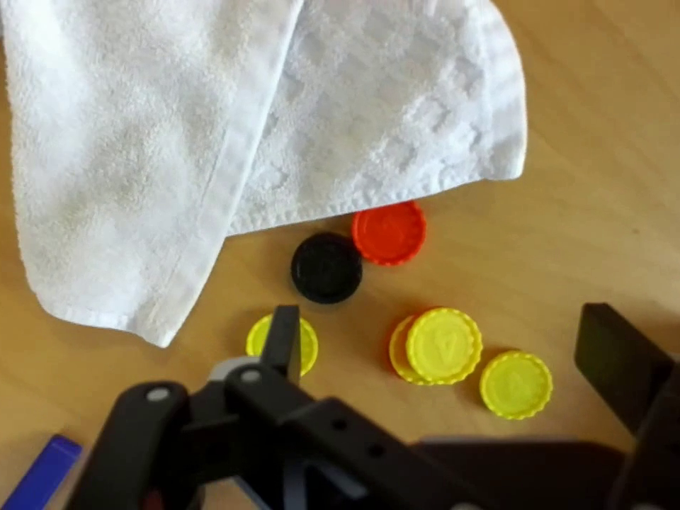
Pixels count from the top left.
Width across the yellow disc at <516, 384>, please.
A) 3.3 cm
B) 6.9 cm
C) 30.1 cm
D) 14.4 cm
A) 3.3 cm
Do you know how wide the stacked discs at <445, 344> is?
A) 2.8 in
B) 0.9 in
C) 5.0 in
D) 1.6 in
D) 1.6 in
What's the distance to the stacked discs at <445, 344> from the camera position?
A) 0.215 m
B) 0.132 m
A) 0.215 m
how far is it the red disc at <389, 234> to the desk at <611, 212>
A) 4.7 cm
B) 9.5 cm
B) 9.5 cm
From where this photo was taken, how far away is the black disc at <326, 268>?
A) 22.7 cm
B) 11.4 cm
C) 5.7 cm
A) 22.7 cm
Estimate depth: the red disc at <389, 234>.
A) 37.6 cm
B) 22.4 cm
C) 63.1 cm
B) 22.4 cm
